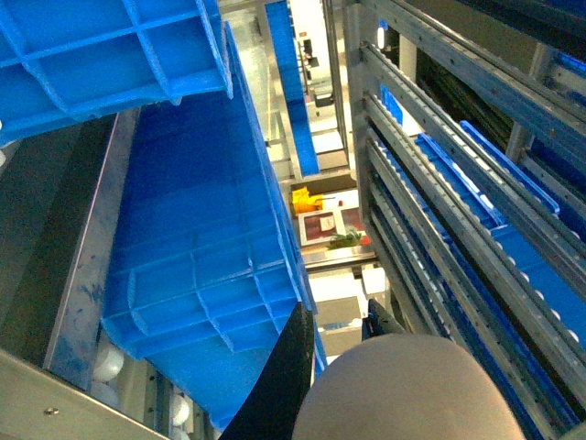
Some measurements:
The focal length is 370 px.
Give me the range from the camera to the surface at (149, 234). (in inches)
13.2 inches
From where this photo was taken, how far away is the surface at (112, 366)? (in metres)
0.314 metres
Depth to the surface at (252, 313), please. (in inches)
12.5 inches
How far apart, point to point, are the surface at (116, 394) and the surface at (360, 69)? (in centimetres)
100.5 centimetres
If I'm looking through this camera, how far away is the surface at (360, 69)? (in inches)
41.5 inches
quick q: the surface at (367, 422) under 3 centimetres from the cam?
Nope
